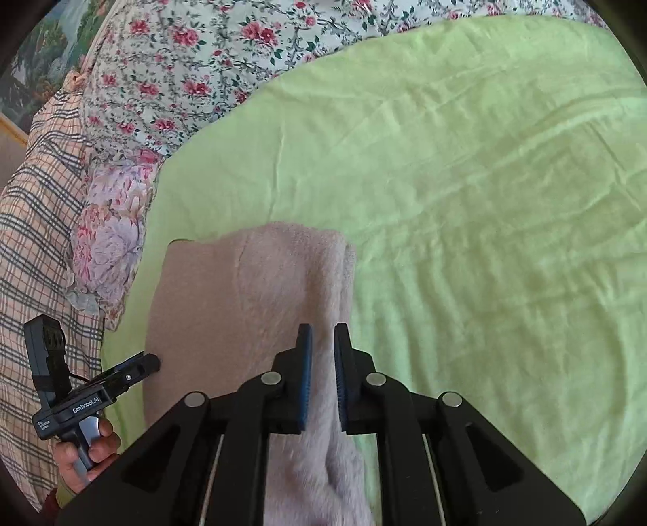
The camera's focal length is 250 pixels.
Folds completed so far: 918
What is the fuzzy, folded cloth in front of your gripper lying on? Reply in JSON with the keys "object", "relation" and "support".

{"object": "fuzzy pinkish-brown cloth", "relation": "on", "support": "light green sheet"}

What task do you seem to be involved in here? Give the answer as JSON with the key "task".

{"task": "folding or handling a soft cloth on a bed"}

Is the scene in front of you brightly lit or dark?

Brightly lit

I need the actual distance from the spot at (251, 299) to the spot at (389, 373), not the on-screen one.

Around 110 mm, point to point.

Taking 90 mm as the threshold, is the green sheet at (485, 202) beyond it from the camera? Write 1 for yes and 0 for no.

1

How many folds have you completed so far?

918 folds

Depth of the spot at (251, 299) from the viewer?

173 mm, roughly.

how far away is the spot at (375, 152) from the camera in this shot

223 mm from the camera.

